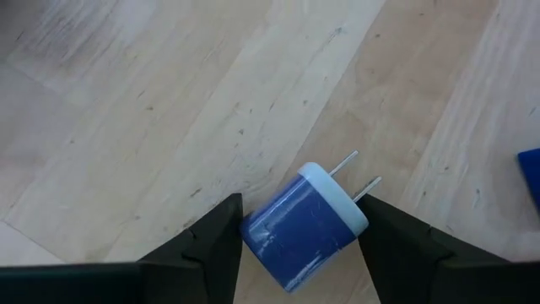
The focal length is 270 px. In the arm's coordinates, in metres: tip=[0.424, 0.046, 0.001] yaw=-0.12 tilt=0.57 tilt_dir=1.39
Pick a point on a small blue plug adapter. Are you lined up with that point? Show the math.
Small blue plug adapter: at (297, 228)
Spot straight below the gripper: (297, 202)
Gap right in the picture ≈ -0.004 m
Gap up in the picture ≈ -0.009 m
Picture right, in the arm's axes = (cos(yaw), sin(yaw)) = (cos(-0.12), sin(-0.12)) = (0.993, -0.120)
Picture up, in the arm's axes = (-sin(yaw), cos(yaw)) = (0.120, 0.993)
Move = gap right * picture right + gap up * picture up = -0.004 * (0.993, -0.120) + (-0.009) * (0.120, 0.993) = (-0.005, -0.008) m
New position = tip + move = (0.424, 0.046) + (-0.005, -0.008) = (0.419, 0.038) m
Distance to move = sqrt((-0.005)^2 + (-0.008)^2) = 0.009 m
Lined up (within 0.02 m)? 0.009 < 0.02, so yes
